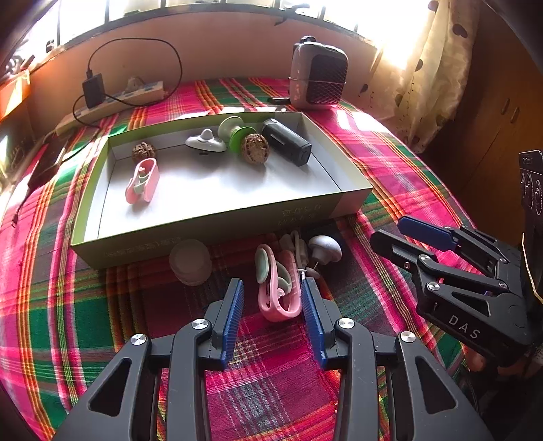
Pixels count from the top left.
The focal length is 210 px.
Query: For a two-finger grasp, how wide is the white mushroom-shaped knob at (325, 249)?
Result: 2.1 centimetres
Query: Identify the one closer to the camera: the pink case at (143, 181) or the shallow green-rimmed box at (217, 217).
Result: the shallow green-rimmed box
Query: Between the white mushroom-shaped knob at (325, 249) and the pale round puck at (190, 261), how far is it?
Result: 8.9 centimetres
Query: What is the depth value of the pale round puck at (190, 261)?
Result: 12.3 centimetres
